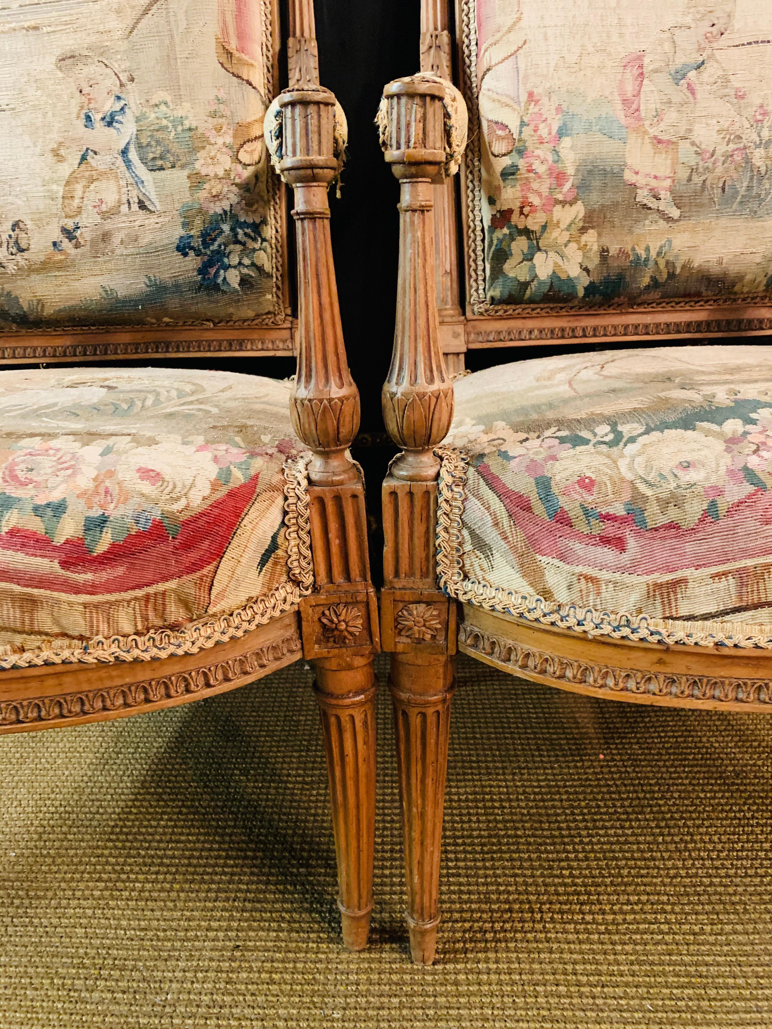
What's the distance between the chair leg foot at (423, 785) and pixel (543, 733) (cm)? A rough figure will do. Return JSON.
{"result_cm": 43}

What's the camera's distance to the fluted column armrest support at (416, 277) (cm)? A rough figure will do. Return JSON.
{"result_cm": 71}

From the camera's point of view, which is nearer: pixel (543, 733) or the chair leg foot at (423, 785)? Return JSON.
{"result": "chair leg foot at (423, 785)"}

